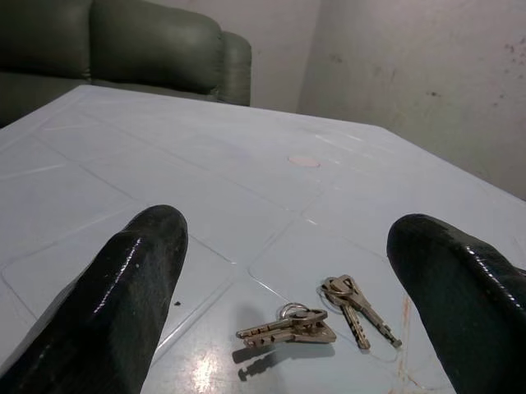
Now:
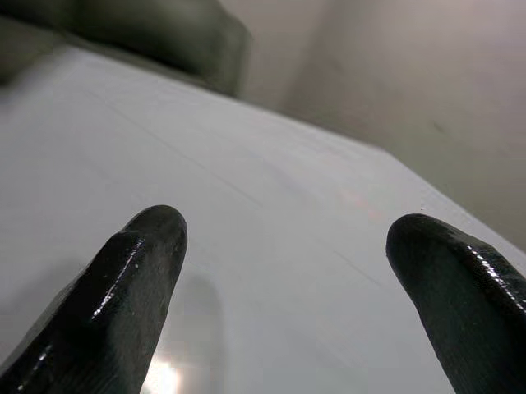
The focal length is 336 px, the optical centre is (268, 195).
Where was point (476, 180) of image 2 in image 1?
[475, 138]
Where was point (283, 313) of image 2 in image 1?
[205, 213]
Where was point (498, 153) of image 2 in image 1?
[491, 106]
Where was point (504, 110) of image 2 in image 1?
[490, 64]
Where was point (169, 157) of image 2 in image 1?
[148, 139]
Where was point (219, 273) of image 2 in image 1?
[162, 194]
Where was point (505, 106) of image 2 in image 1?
[491, 60]
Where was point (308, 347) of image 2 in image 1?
[216, 227]
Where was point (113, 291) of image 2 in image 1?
on the gripper
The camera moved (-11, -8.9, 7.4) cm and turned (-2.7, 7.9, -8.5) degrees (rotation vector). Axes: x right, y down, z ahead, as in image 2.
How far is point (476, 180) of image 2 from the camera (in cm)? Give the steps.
In image 1: (475, 138)
Lens distortion: small
Without the rotation = (475, 138) rotated by (2.7, -7.9, 8.5) degrees = (424, 152)
Parallax in x = 424 - 476 = -52 px
Pixels from centre = 424 - 268 = 156 px
Depth = (focal length * move right - pixels from centre * move ahead) / parallax = (336 * (-11) - 156 * 7.4) / (-52) = (-3696 - 1154.4) / (-52) = -4850.4 / (-52) = 93.3 cm
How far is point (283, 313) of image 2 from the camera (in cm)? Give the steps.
In image 1: (205, 213)
Lens distortion: small
Without the rotation = (205, 213) rotated by (2.7, -7.9, 8.5) degrees = (155, 184)
Parallax in y = 184 - 313 = -129 px
Pixels from centre = 184 - 195 = -11 px
Depth = (focal length * move down - pixels from centre * move ahead) / parallax = (336 * (-8.9) - (-11) * 7.4) / (-129) = (-2990.4 - (-81.4)) / (-129) = -2909 / (-129) = 22.6 cm
